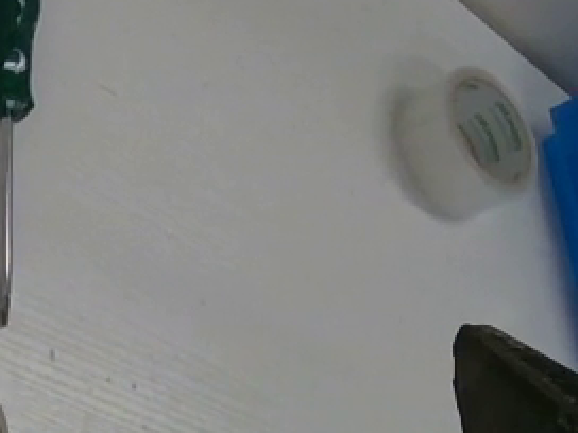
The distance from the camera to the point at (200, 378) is 41cm.
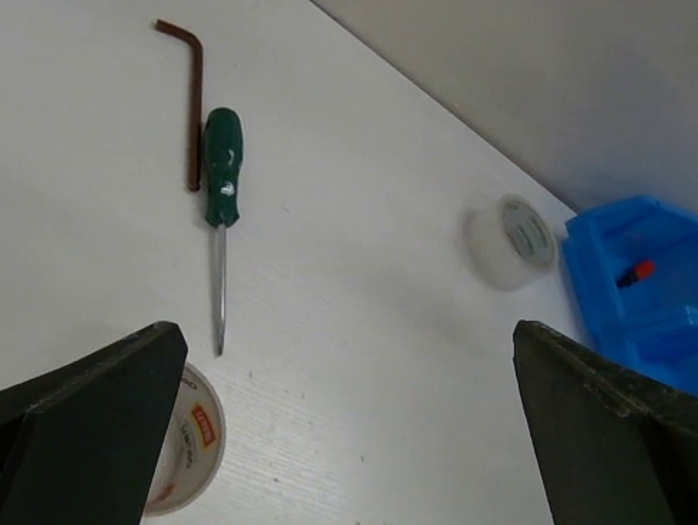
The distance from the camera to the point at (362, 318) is 47cm.
